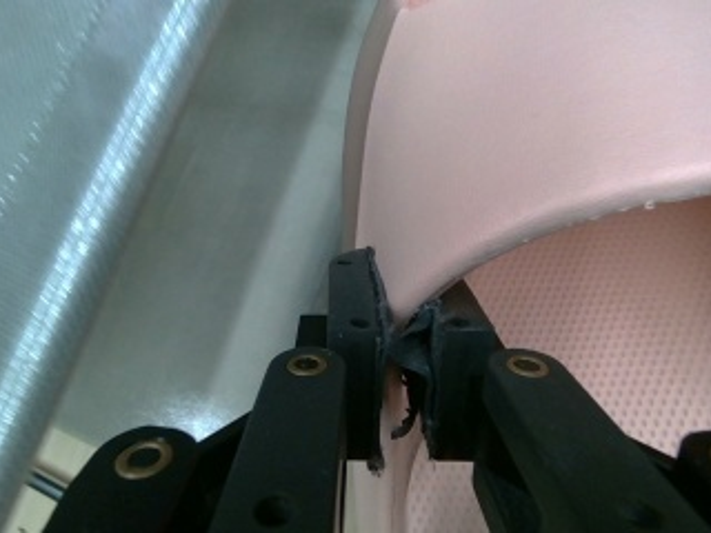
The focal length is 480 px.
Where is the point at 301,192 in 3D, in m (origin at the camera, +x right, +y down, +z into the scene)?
(-0.032, -0.044, 0.282)

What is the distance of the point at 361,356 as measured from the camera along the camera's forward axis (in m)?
0.080

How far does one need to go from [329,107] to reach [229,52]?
82 millimetres

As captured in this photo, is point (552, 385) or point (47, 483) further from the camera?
point (47, 483)

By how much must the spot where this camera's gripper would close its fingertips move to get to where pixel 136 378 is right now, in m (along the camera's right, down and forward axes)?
(-0.133, 0.057, 0.161)

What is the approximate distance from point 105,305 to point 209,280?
6.9 cm

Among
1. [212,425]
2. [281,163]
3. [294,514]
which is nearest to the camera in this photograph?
[294,514]

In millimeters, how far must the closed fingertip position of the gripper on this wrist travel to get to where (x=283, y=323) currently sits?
162

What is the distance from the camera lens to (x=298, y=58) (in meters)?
0.303

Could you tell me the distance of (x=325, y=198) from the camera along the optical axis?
0.279m

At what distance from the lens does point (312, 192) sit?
0.922 feet

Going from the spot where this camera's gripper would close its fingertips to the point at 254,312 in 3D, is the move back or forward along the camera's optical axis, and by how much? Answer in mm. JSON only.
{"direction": "forward", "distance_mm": 157}

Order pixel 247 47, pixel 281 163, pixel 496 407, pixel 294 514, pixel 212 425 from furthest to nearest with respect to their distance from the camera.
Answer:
1. pixel 247 47
2. pixel 281 163
3. pixel 212 425
4. pixel 496 407
5. pixel 294 514

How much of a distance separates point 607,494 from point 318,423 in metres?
0.033

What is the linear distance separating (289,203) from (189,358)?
4.15 inches

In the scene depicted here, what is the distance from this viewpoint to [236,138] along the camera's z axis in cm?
29.7

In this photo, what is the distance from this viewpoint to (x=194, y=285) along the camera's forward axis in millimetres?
280

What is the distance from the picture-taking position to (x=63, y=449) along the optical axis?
0.274 metres

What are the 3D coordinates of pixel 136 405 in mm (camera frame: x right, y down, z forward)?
(-124, 79, 271)

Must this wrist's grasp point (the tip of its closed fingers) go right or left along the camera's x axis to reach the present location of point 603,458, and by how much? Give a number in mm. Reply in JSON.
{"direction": "right", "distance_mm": 21}

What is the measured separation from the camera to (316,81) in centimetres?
29.7

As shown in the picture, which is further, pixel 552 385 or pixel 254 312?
pixel 254 312

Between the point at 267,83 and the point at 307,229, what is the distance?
0.102 m

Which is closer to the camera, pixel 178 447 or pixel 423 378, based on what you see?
pixel 178 447

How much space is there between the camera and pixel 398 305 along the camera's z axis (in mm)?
90

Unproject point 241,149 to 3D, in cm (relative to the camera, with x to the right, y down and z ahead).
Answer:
(-7.0, -7.2, 29.4)

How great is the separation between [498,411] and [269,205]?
0.764 feet
